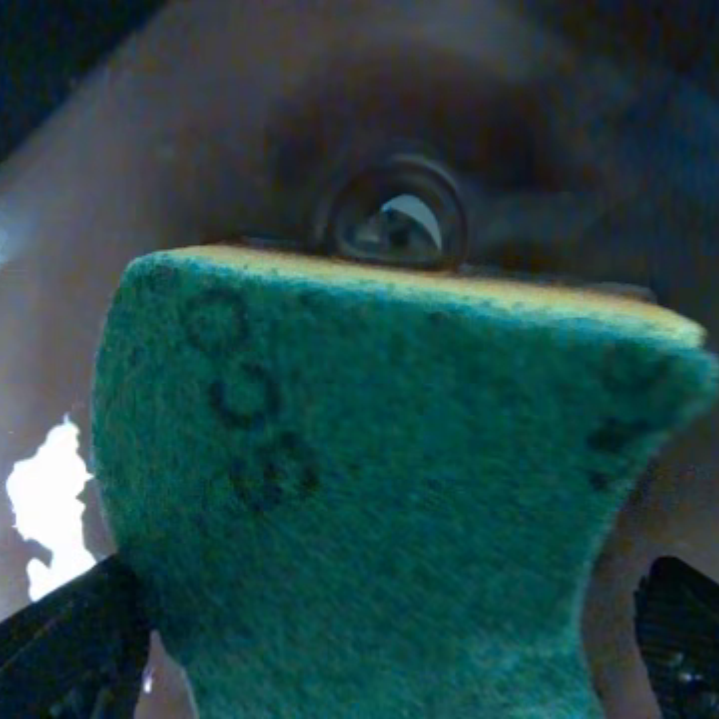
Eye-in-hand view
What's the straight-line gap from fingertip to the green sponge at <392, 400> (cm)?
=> The distance separating the green sponge at <392, 400> from the fingertips is 3.6 cm.
